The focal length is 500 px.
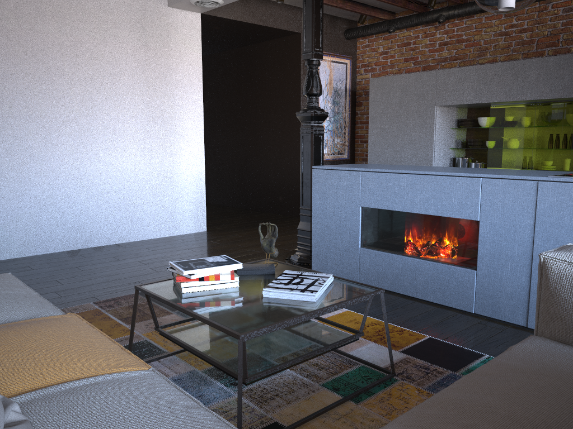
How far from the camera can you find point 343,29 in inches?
272

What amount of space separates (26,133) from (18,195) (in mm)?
555

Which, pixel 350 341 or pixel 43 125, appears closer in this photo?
pixel 350 341

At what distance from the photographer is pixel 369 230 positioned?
11.5 ft

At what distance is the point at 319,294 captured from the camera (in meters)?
2.00

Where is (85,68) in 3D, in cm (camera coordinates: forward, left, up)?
(466, 189, 140)

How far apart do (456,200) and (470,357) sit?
980 millimetres

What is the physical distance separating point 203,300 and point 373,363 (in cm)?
84

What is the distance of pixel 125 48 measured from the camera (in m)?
4.90

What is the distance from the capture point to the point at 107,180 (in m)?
4.92

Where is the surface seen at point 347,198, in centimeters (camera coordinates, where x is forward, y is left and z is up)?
(359, -44, 14)

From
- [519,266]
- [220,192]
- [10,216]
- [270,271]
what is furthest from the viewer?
[220,192]

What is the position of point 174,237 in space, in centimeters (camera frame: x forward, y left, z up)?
(538, 122, -22)

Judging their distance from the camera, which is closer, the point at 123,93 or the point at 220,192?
the point at 123,93

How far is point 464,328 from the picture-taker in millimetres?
2749

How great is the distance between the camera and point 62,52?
178 inches

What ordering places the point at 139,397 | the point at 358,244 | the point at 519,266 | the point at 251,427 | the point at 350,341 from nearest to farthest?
the point at 139,397
the point at 251,427
the point at 350,341
the point at 519,266
the point at 358,244

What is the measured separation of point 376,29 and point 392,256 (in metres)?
4.23

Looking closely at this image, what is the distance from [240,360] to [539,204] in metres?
1.86

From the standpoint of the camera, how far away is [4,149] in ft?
14.1

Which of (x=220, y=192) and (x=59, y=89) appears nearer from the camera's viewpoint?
(x=59, y=89)

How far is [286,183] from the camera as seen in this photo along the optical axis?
6.91 meters

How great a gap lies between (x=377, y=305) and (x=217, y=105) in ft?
18.4
